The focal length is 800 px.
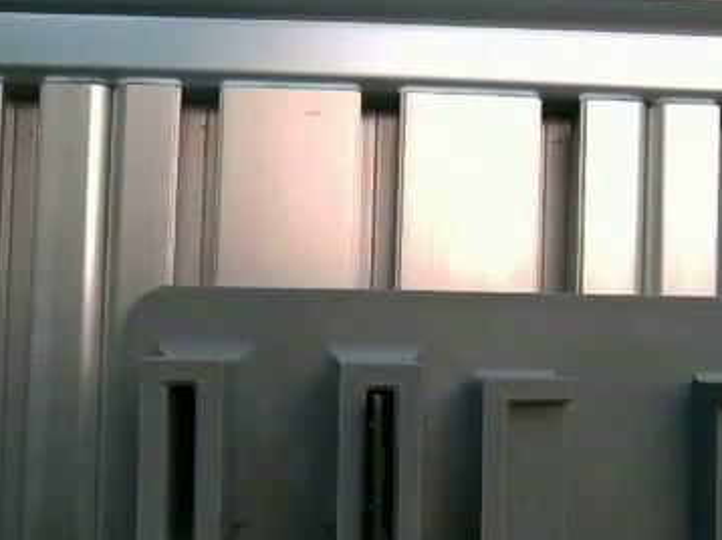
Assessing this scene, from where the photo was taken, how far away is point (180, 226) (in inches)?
6.91

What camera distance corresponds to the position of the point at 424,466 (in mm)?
165

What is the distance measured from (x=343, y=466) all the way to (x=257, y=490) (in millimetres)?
24

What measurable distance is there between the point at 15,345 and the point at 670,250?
5.71 inches

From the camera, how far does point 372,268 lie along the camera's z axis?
177 mm

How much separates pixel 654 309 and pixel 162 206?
10.7 cm

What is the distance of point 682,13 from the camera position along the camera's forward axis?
0.610 feet

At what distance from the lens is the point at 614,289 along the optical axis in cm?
17.8

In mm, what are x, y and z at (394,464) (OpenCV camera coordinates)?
(6, 35, 143)

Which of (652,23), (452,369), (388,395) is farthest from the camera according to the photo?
(652,23)

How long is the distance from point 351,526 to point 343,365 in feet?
0.105

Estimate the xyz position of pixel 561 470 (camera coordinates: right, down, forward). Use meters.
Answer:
(0.040, 0.040, 0.159)

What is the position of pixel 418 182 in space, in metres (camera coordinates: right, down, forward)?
(0.012, -0.019, 0.177)

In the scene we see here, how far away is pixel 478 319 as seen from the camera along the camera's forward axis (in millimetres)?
168

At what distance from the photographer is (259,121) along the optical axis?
0.580 feet

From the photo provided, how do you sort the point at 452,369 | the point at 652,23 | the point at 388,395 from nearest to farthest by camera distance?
the point at 388,395 → the point at 452,369 → the point at 652,23

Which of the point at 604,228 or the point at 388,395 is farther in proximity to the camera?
the point at 604,228

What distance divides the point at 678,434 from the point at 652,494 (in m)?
0.014

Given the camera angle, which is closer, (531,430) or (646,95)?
(531,430)

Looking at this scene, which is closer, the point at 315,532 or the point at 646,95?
the point at 315,532

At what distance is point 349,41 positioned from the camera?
7.07 inches

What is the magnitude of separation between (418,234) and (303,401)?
0.044 meters

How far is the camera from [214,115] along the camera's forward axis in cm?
18.1
